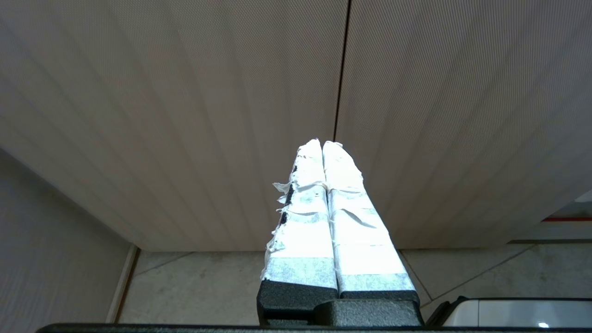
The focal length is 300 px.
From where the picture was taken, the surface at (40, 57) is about 27.3 cm away.
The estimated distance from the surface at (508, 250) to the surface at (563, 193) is 32.4 cm.
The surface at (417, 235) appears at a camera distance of 63.9 cm.
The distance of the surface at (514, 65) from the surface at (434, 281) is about 58.1 cm.
